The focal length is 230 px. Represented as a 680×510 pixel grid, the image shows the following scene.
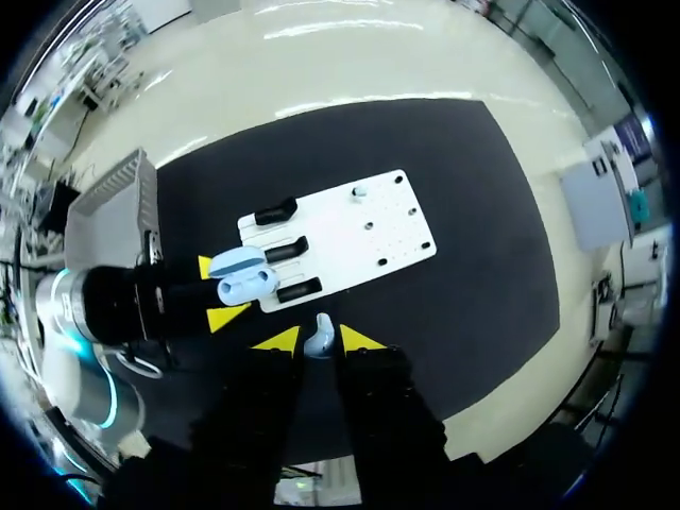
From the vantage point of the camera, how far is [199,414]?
29.3 centimetres

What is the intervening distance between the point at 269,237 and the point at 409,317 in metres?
0.258

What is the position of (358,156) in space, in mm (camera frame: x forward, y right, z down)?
(377, 55, -164)

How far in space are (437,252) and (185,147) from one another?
1.779 feet

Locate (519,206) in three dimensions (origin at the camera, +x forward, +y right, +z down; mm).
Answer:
(376, 446, -97)

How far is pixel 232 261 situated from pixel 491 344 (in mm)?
466

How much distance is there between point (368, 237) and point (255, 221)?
180 millimetres

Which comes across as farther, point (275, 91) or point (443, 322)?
point (275, 91)

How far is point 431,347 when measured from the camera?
32.7cm

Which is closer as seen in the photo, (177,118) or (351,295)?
(351,295)

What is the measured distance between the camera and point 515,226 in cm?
36.7

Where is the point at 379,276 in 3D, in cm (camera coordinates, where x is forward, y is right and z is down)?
(34.3, 8.1, 4.4)

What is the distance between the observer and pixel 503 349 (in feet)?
1.066

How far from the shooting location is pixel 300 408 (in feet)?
1.005

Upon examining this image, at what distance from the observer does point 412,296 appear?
0.340 m

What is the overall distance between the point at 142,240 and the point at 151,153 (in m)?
0.263

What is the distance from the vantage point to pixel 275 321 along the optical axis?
0.330m

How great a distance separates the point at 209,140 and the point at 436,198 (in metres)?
0.459

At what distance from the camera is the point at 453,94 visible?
1.416ft

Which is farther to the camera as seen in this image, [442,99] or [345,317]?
[442,99]

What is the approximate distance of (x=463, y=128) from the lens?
1.323ft
